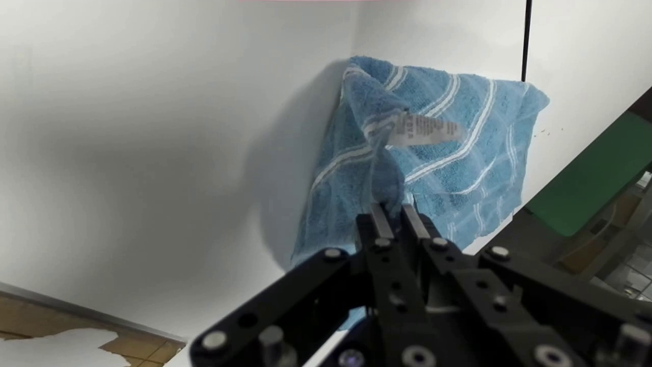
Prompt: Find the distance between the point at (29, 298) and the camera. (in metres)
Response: 0.23

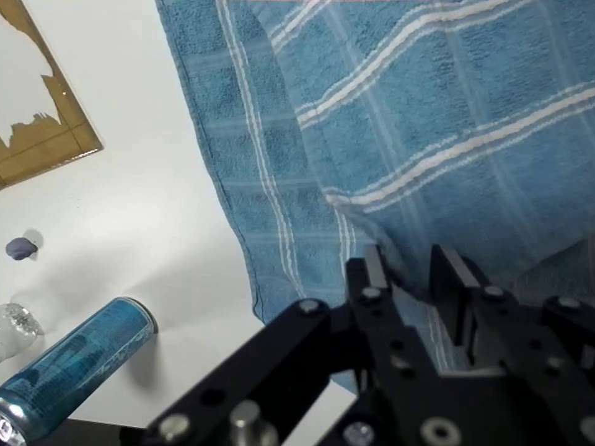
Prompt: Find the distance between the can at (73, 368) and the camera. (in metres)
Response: 0.44

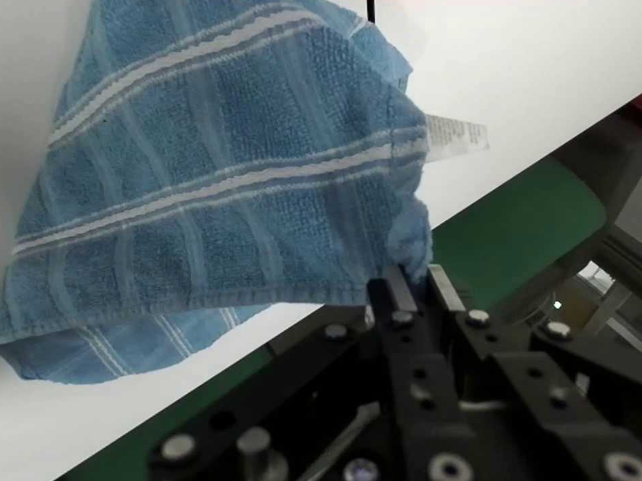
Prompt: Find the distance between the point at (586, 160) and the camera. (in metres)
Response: 1.23

